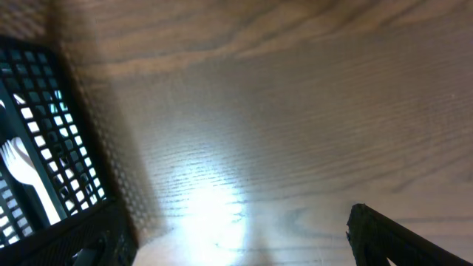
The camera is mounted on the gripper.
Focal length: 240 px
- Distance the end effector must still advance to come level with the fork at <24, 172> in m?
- approx. 0.15 m
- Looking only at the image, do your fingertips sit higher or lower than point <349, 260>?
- higher
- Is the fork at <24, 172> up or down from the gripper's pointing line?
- down
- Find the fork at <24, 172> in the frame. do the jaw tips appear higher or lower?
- lower
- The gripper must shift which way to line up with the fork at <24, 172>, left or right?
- left
